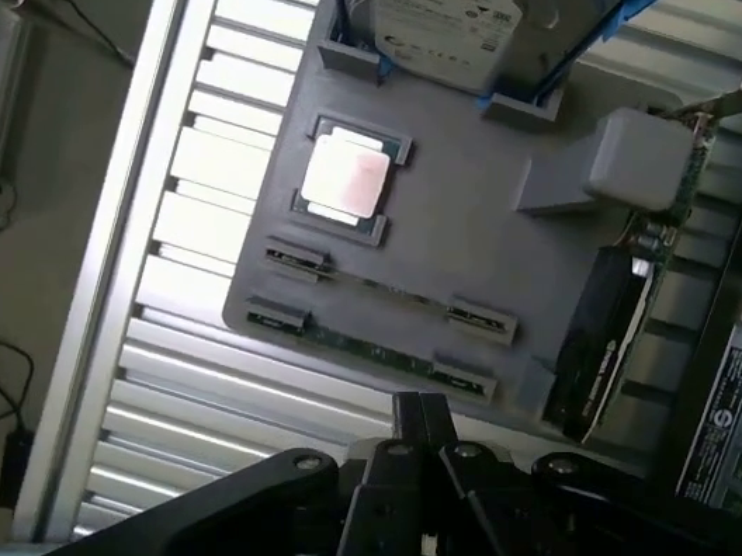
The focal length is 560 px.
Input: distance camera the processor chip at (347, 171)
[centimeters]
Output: 30.5 cm
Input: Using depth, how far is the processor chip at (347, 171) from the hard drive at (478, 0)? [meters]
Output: 0.123 m
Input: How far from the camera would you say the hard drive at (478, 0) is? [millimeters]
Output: 205 mm
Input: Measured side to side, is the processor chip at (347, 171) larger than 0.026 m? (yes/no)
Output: yes
